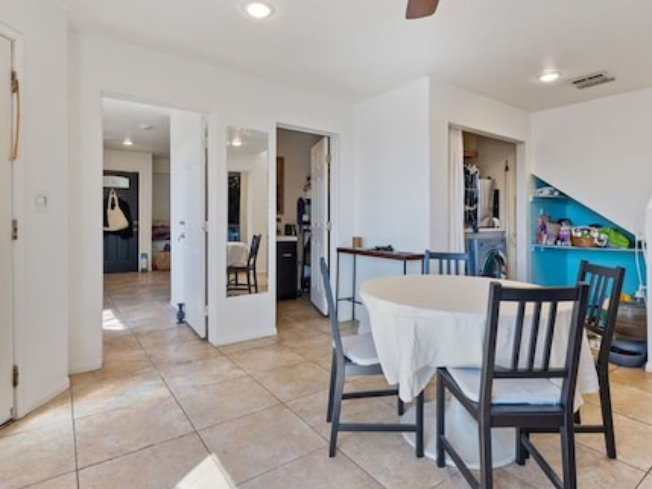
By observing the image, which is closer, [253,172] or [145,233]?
[253,172]

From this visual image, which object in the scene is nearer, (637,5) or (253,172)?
(637,5)

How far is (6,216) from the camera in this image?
6.90 feet

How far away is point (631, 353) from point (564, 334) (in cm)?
198

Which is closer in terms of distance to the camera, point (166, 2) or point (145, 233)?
point (166, 2)

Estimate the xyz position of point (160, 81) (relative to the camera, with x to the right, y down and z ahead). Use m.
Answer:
(-1.32, -1.32, 3.01)

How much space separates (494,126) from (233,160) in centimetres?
286

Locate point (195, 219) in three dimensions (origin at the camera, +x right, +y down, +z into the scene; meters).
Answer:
(-1.30, -0.26, 3.81)

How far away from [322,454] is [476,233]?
3279 mm

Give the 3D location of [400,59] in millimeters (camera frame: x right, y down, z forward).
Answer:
(632, -1553, 3034)

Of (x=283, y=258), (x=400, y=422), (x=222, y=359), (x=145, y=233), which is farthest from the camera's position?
(x=145, y=233)

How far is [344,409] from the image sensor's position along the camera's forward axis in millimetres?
2294

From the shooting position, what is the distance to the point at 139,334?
3764 millimetres

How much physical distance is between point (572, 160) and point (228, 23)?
398 centimetres

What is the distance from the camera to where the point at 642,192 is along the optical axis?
3.73 m

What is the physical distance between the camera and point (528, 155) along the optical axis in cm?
448

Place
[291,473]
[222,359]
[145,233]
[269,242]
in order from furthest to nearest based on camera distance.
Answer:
[145,233] > [269,242] > [222,359] > [291,473]

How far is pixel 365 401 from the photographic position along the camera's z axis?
238 cm

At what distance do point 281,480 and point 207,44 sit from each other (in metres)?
2.89

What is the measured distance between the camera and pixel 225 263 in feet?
11.2

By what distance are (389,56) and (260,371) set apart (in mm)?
2679

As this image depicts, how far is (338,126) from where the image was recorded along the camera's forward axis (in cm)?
408

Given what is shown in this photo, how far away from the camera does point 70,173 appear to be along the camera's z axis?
8.99 ft
